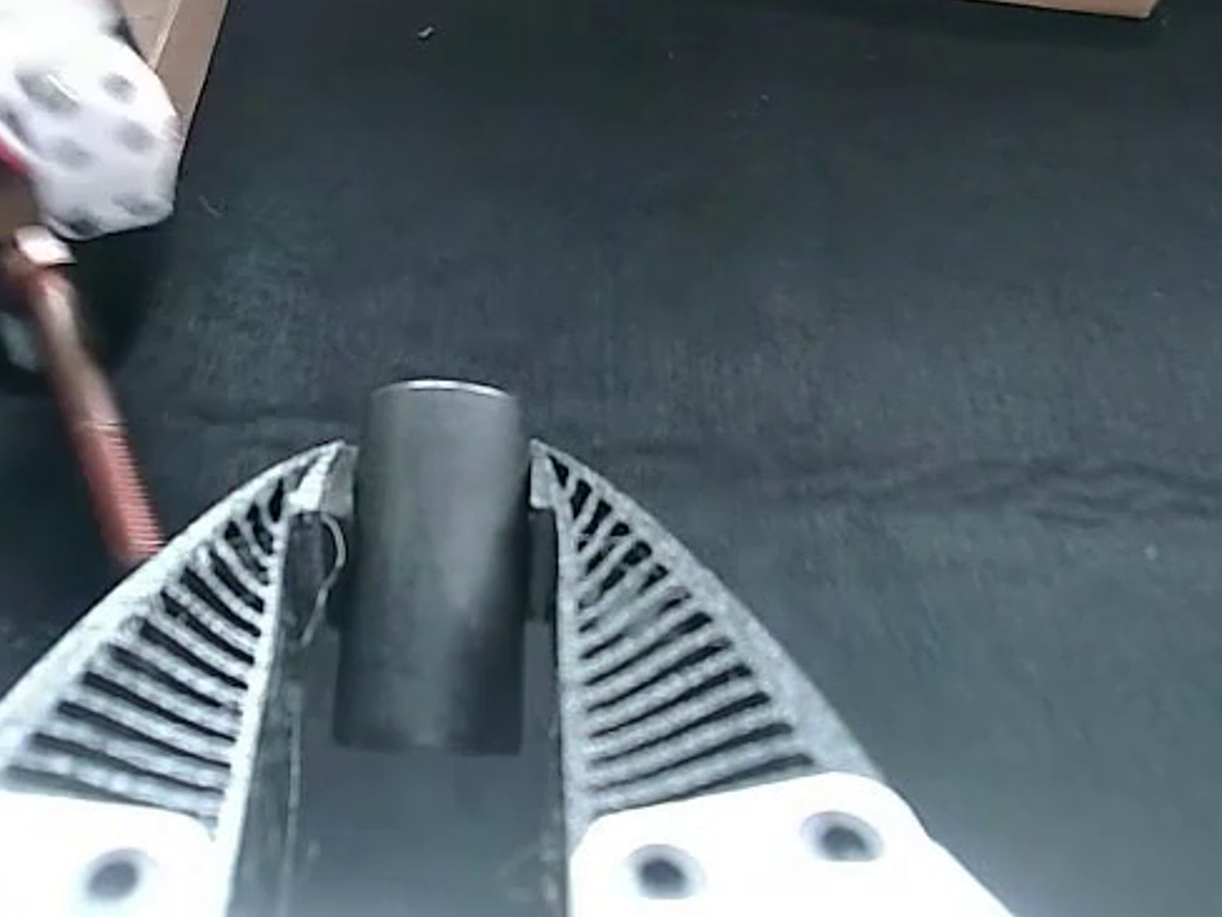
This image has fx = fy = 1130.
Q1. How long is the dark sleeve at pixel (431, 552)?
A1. 0.039 metres

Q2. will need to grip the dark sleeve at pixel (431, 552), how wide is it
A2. 0.020 metres

